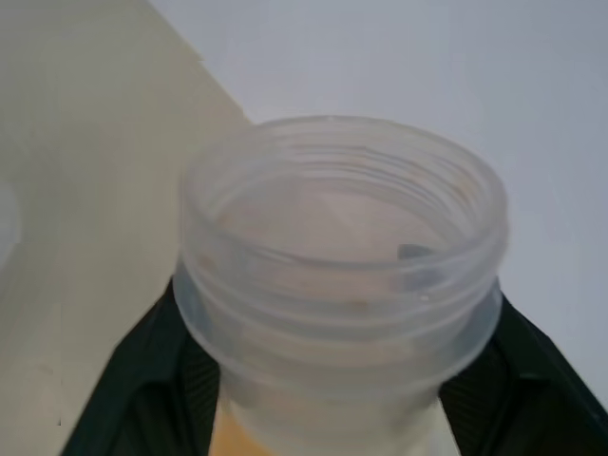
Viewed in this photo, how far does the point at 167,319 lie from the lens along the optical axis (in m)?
0.063

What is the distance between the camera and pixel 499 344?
64 mm

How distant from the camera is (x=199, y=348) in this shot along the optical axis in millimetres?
63

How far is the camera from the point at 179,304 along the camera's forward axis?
6.6cm

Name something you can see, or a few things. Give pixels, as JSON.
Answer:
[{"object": "clear flask", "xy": [342, 275]}]

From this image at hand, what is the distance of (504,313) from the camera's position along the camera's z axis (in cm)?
6.8

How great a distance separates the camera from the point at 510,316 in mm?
68
